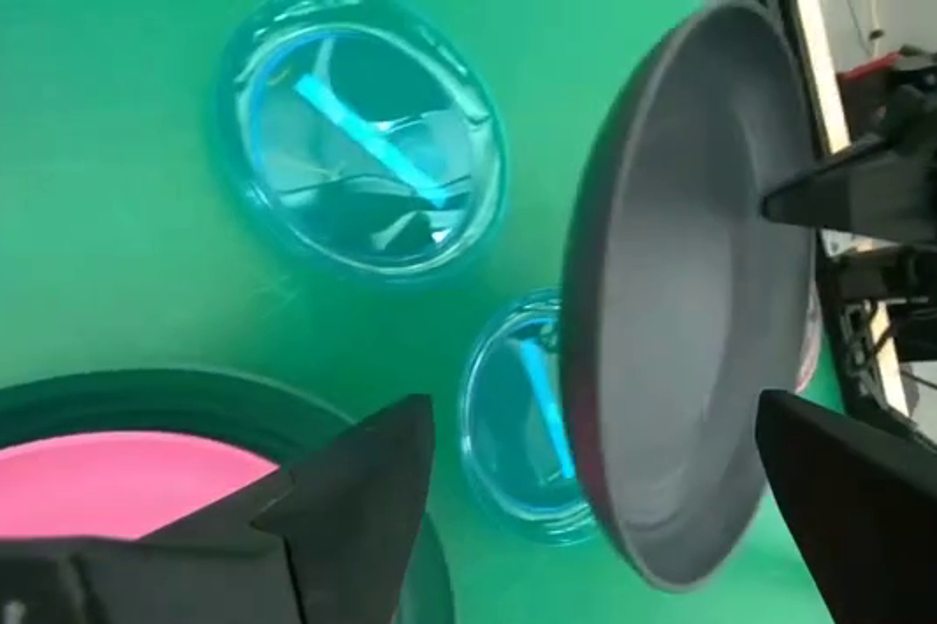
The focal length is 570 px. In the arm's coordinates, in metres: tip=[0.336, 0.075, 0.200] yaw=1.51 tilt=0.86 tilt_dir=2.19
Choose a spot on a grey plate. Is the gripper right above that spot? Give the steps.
Grey plate: pixel (686, 301)
Going straight down, the gripper lands at: (294, 414)
Error right in the image ≈ 0.121 m
Error up in the image ≈ 0.046 m
Image right, in the arm's axes = (cos(yaw), sin(yaw)) = (cos(1.51), sin(1.51)) = (0.061, 0.998)
Image up, in the arm's axes = (-sin(yaw), cos(yaw)) = (-0.998, 0.061)
Move = error right * image right + error up * image up = 0.121 * (0.061, 0.998) + 0.046 * (-0.998, 0.061) = (-0.039, 0.124) m
New position = tip + move = (0.336, 0.075) + (-0.039, 0.124) = (0.297, 0.199) m
Length of the move = sqrt((-0.039)^2 + 0.124^2) = 0.130 m
Lined up (within 0.02 m)? 0.130 >= 0.02, so no
